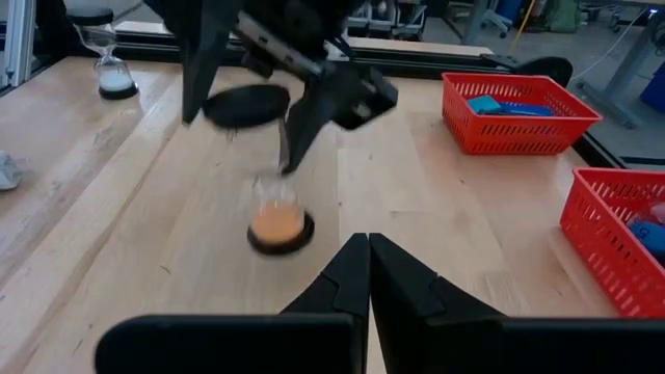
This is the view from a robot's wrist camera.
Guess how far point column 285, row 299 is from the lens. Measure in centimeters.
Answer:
approximately 24.0 cm
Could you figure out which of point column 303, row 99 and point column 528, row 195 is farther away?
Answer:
point column 528, row 195
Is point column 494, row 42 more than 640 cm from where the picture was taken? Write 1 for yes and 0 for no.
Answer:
0
